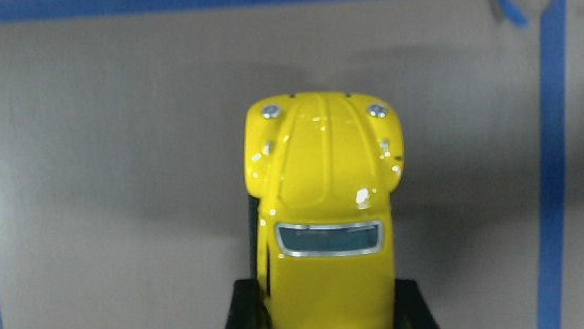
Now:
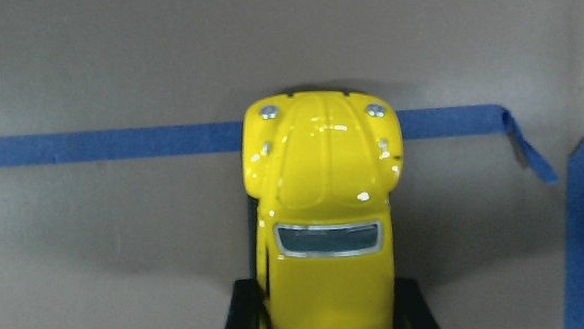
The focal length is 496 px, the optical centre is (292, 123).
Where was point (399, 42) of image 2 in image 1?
out of view
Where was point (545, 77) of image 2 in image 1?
out of view
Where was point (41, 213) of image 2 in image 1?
[92, 58]
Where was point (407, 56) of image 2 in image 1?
out of view
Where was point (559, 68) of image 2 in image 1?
out of view
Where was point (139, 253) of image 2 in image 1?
[172, 94]
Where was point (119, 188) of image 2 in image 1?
[156, 37]
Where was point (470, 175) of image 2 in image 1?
[454, 27]
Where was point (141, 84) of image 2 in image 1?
out of view
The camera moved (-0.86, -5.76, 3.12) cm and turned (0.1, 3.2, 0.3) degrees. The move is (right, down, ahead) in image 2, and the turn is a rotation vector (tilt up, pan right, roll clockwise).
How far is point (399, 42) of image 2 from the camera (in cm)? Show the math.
Same point in image 1: out of view, so can't triangulate
Estimated depth ≈ 16.7 cm
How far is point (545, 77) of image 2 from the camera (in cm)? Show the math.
Same point in image 1: out of view, so can't triangulate
Estimated depth ≈ 17.1 cm
